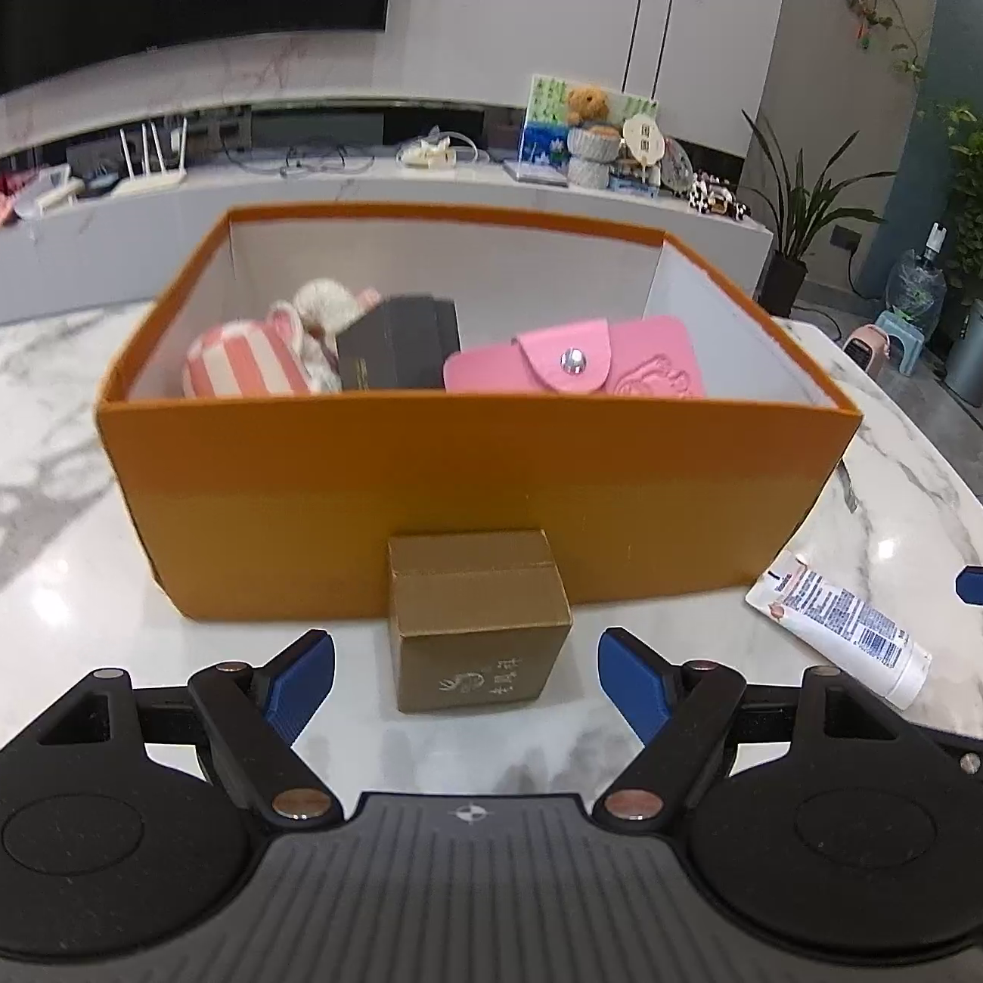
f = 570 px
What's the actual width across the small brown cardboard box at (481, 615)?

6.0 centimetres.

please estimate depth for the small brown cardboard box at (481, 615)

18.1 centimetres.

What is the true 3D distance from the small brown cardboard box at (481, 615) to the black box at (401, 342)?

11.2 centimetres.

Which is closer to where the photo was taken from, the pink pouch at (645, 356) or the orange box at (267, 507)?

The orange box.

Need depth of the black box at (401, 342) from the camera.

21.9 centimetres.

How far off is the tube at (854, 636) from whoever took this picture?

23.1 centimetres.

